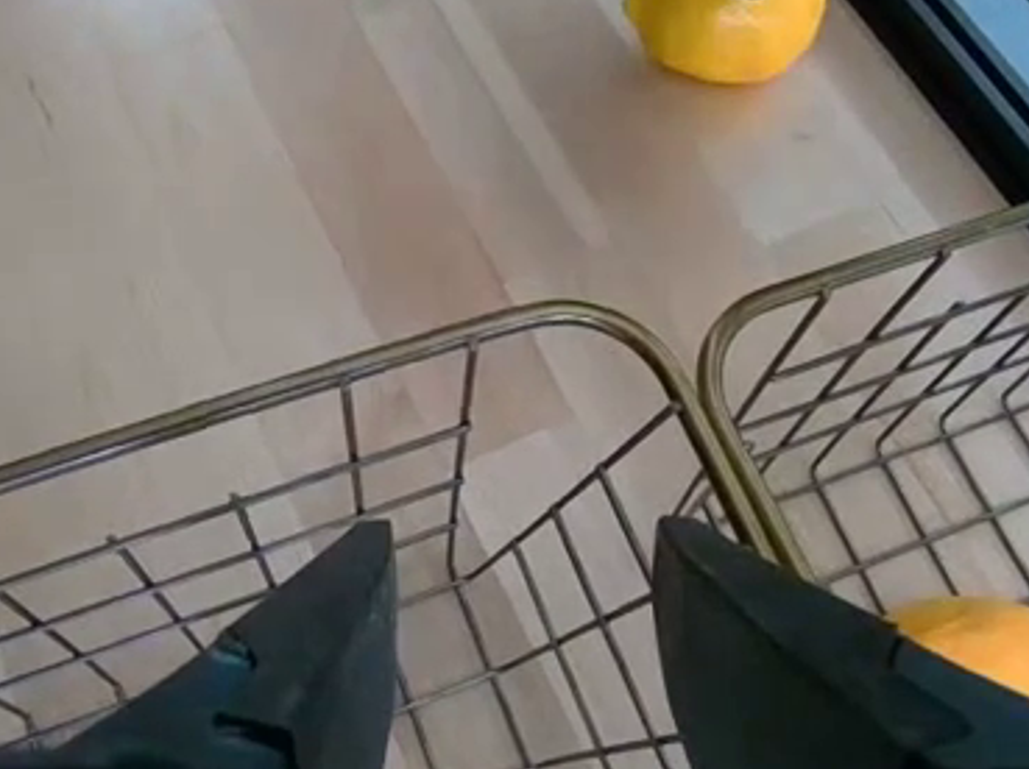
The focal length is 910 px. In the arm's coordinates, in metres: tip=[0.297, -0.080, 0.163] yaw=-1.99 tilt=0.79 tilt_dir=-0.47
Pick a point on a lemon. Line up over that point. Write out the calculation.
Lemon: at (723, 37)
Where the gripper would land: (435, 719)
Offset right in the picture ≈ 0.105 m
Offset up in the picture ≈ 0.237 m
Picture right, in the arm's axes = (cos(yaw), sin(yaw)) = (cos(-1.99), sin(-1.99)) = (-0.407, -0.913)
Picture up, in the arm's axes = (-sin(yaw), cos(yaw)) = (0.913, -0.407)
Move = offset right * picture right + offset up * picture up = 0.105 * (-0.407, -0.913) + 0.237 * (0.913, -0.407) = (0.174, -0.192) m
Target = tip + move = (0.297, -0.080) + (0.174, -0.192) = (0.471, -0.272) m
Distance to move = sqrt(0.174^2 + (-0.192)^2) = 0.259 m
Already lined up (within 0.02 m)? 0.259 >= 0.02, so no
